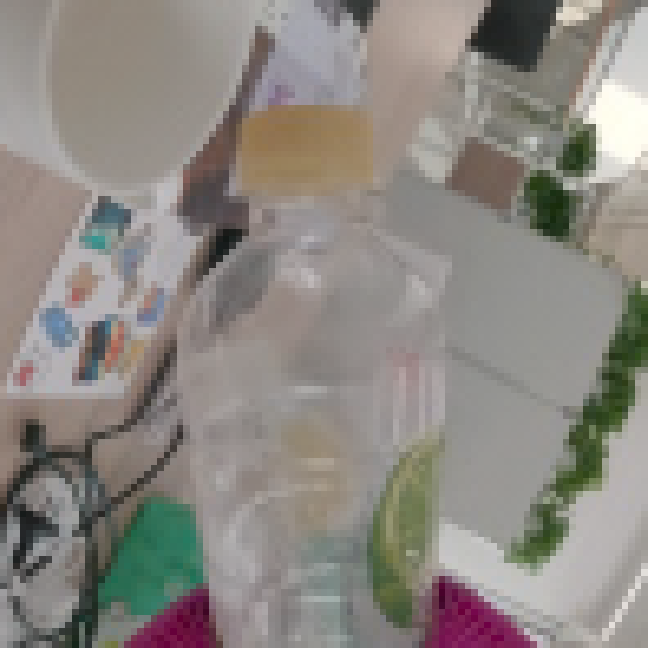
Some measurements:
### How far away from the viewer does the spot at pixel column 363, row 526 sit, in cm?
The spot at pixel column 363, row 526 sits about 10.3 centimetres away.

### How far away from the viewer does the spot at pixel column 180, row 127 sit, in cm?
The spot at pixel column 180, row 127 sits about 17.4 centimetres away.

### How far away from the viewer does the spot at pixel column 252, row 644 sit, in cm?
The spot at pixel column 252, row 644 sits about 11.0 centimetres away.

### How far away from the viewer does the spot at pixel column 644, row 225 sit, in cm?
The spot at pixel column 644, row 225 sits about 651.7 centimetres away.

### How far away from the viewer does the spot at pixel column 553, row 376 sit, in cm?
The spot at pixel column 553, row 376 sits about 280.4 centimetres away.

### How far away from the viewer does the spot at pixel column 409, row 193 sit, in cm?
The spot at pixel column 409, row 193 sits about 307.3 centimetres away.

